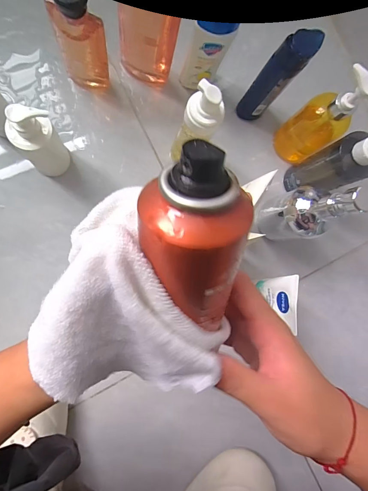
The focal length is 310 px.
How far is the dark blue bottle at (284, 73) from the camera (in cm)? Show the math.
Opposite edges: (317, 28), (241, 119)
Real size: about 17.0 cm
Size in pixels = sqrt((317 - 241)^2 + (119 - 28)^2) = 119 px
Distance = focal length * real size / size in pixels = 310 * 17.0 / 119 = 44.3 cm
